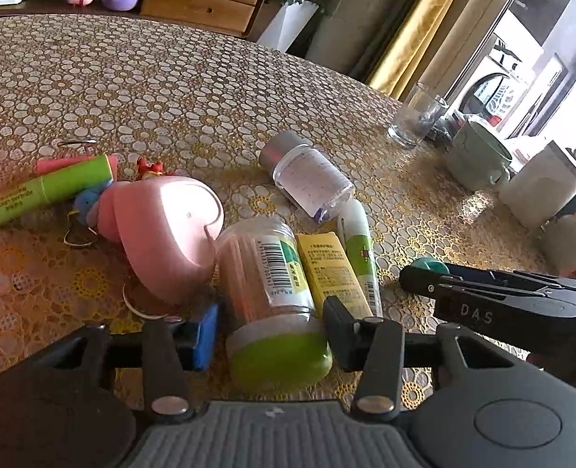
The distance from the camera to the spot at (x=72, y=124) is 222 millimetres.
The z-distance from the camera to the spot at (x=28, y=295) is 138 millimetres.
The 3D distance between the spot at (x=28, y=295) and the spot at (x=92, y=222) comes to 52 millimetres.
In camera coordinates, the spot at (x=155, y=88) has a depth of 296 millimetres.
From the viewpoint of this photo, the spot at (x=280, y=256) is 158 millimetres away.
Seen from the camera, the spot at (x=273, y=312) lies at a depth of 136 millimetres.
